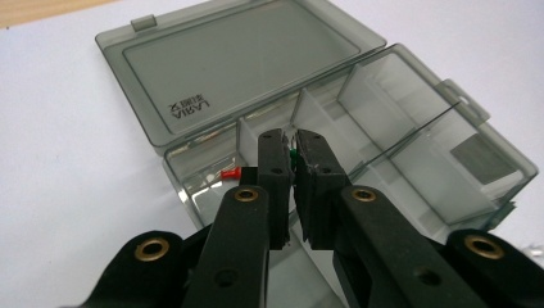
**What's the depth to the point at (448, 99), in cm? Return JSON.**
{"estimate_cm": 20.1}

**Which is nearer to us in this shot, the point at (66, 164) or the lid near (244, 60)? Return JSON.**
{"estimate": "point at (66, 164)"}

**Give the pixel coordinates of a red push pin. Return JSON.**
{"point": [230, 173]}

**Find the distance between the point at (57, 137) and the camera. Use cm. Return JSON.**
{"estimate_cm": 18.9}

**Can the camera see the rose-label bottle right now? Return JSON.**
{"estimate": false}

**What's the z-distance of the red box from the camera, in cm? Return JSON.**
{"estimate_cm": null}

